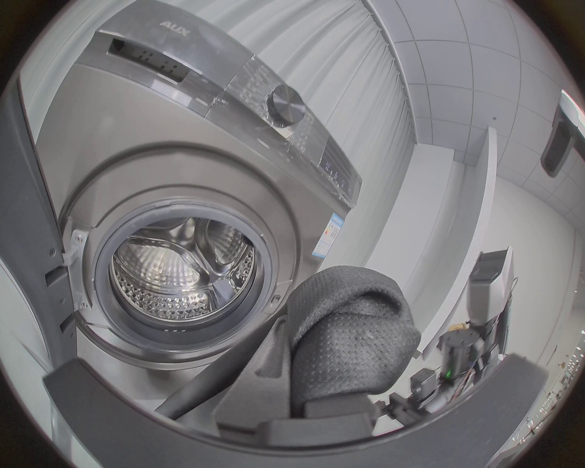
Input: What distance is the surface at (x=228, y=194) from the camera at?
Output: 21.5 centimetres.
Input: Quick one: depth of the surface at (x=255, y=202)?
Output: 24.7 centimetres.
Input: the surface at (x=419, y=160) further than 91 centimetres from cam
Output: Yes.
